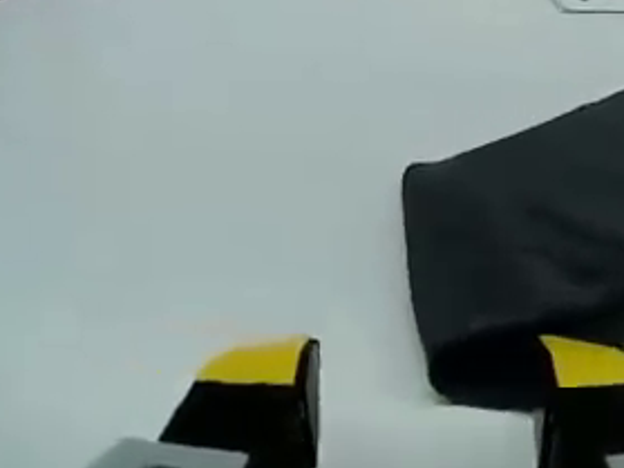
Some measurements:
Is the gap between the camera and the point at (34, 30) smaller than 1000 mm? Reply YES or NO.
YES
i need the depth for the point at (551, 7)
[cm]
Close to 34.3 cm.
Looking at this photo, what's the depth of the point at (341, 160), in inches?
Depth: 9.4 in.
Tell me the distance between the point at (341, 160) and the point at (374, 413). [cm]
13.4 cm or so.
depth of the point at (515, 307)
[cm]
Depth: 15.2 cm.
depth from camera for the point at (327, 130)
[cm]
Close to 25.7 cm.
